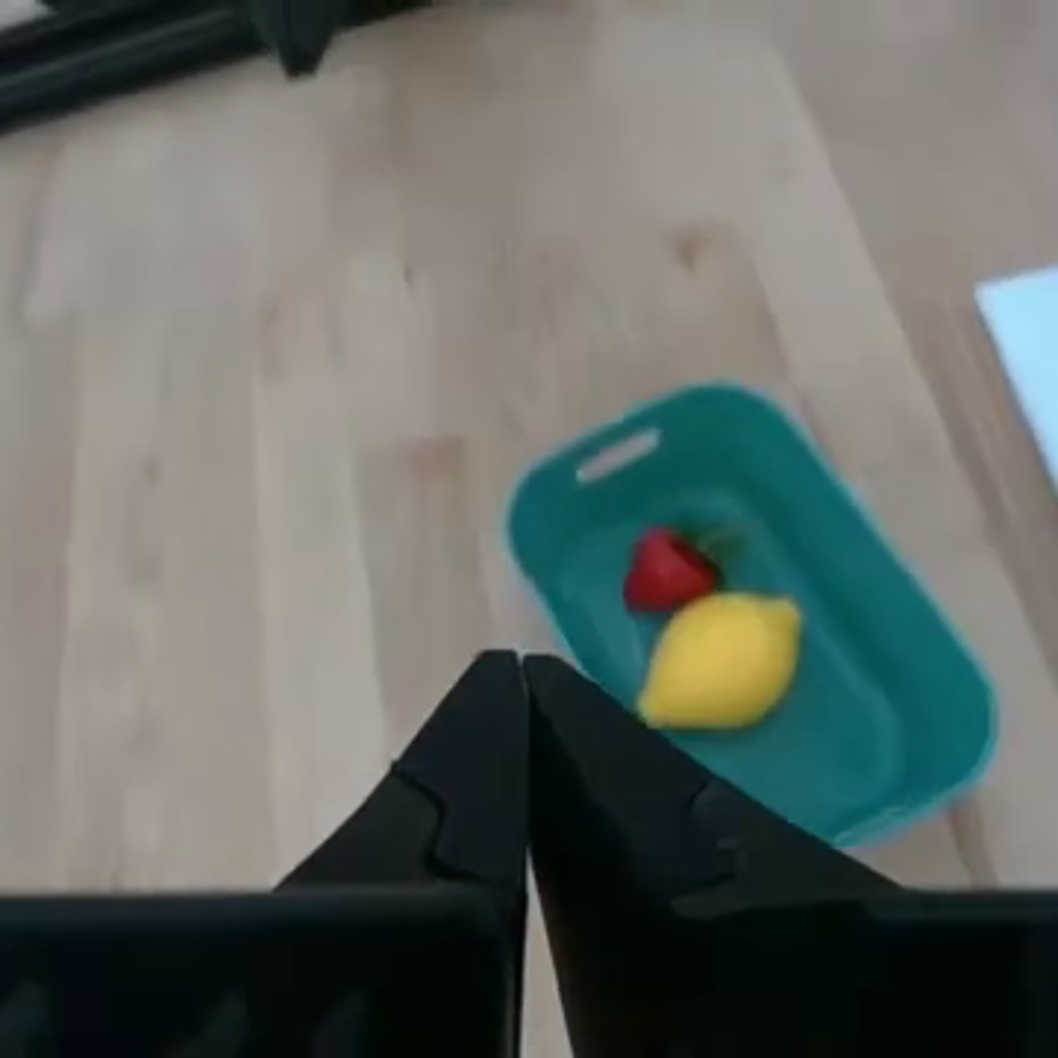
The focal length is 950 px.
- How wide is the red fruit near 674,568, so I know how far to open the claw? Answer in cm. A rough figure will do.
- Close to 3 centimetres.
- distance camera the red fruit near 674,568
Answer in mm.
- About 333 millimetres from the camera.
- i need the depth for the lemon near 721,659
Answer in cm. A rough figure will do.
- About 31 centimetres.
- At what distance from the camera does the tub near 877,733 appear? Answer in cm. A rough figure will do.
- That's 32 centimetres.
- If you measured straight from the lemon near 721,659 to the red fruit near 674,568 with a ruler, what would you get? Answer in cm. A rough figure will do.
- Estimated: 4 centimetres.
